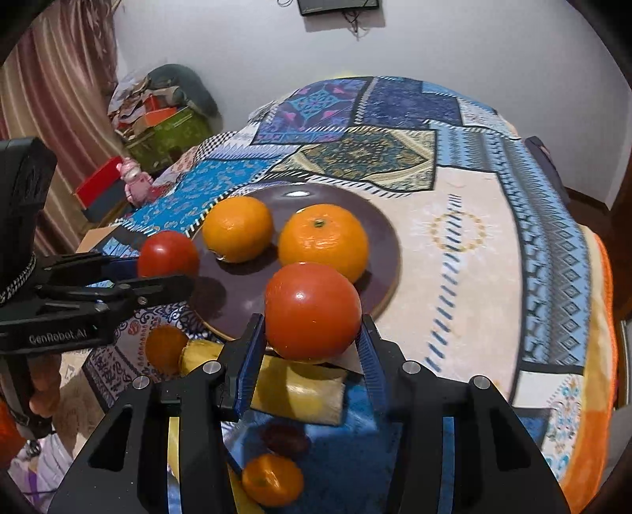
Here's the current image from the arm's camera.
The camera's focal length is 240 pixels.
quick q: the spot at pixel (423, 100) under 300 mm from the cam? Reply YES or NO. NO
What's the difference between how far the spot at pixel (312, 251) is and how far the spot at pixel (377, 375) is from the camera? 82 mm
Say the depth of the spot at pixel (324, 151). 373 mm
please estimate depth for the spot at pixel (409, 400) 62 mm
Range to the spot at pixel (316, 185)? 267 mm
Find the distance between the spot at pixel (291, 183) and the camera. 302 mm
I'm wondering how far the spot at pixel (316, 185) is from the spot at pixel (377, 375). 228 mm
